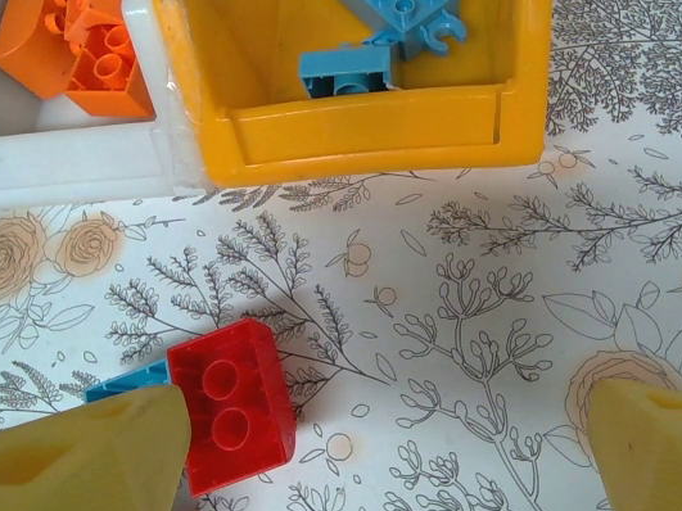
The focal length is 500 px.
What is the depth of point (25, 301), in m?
0.211
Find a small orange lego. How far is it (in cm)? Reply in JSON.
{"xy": [32, 51], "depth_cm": 22.4}
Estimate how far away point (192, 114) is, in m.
0.169
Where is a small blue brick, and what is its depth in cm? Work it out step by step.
Position in the image: (152, 375)
Endpoints: (85, 398), (167, 371)
Size in the image = √((167 - 85)² + (398 - 371)²) = 86 px
Real size ≈ 2.9 cm
Depth = focal length · real size / size in the image = 500 · 2.9 / 86 = 16.9 cm
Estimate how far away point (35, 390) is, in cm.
19.6
